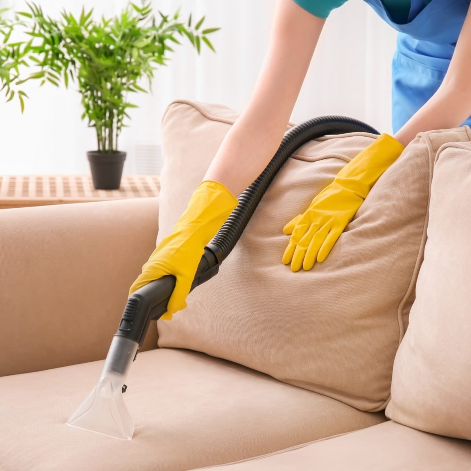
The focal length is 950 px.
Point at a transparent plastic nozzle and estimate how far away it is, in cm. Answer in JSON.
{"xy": [109, 395], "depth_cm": 165.9}
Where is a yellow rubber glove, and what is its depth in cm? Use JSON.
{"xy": [188, 242], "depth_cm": 184.4}
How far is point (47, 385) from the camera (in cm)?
189.1
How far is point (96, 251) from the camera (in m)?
2.16
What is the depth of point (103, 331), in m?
2.16
